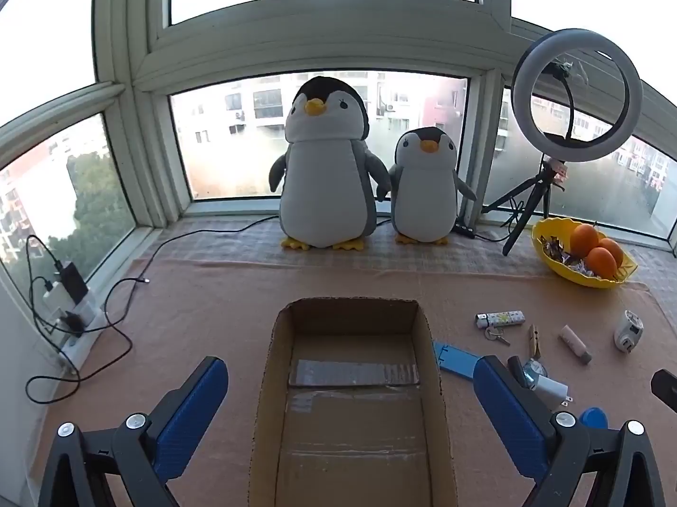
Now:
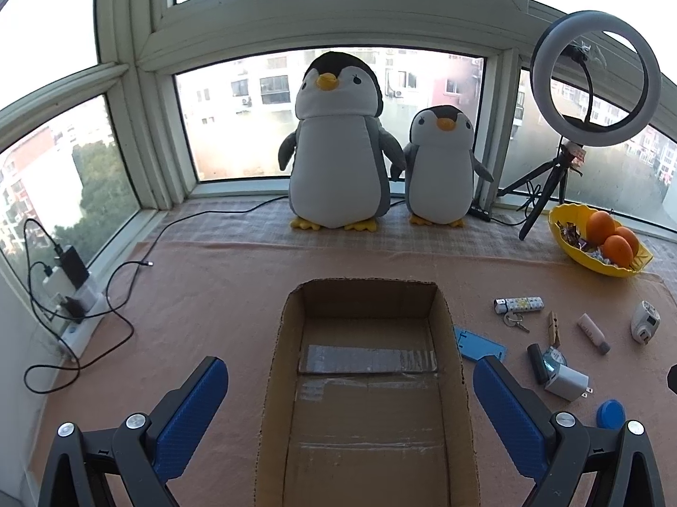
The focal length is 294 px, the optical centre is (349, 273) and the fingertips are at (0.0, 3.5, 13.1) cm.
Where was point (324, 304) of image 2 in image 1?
[312, 321]
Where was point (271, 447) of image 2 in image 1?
[264, 454]
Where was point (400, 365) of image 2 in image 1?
[384, 378]
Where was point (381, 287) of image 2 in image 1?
[366, 305]
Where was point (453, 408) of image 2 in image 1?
[433, 418]
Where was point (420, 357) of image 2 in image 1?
[402, 370]
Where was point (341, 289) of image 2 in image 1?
[328, 308]
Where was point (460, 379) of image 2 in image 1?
[439, 390]
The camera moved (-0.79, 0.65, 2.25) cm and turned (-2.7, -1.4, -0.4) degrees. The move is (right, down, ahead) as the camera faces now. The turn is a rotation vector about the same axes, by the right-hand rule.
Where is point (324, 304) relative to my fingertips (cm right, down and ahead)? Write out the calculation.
Same point in image 1: (312, 321)
Lens distortion: small
With the camera's turn undone = (312, 321) rotated by (2.7, 1.4, 0.4) degrees = (319, 307)
Shift in x = 319 − 324 = -5 px, too small to triangulate
Depth by eye ≈ 35.0 cm
Right of the camera = (x − centre x) × depth / focal length = (324 − 349) × 35.0 / 294 = -3.0 cm
Down from the camera = (y − centre y) × depth / focal length = (304 − 273) × 35.0 / 294 = 3.7 cm
Offset = (right, down, depth) − fingertips = (-3.0, 3.7, 35.0) − (0.0, 3.5, 13.1) = (-3.0, 0.2, 21.9) cm
Between the fingers? no
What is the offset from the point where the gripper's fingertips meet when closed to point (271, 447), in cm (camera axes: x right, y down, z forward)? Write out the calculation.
Same point in image 1: (264, 454)
Lens distortion: too large to triangulate
Depth by eye ≈ 21.3 cm
Right of the camera ≈ -6.7 cm
Down from the camera ≈ 14.9 cm
Offset = (right, down, depth) − fingertips = (-6.7, 14.9, 21.3) − (0.0, 3.5, 13.1) = (-6.7, 11.4, 8.2) cm
Between the fingers? no
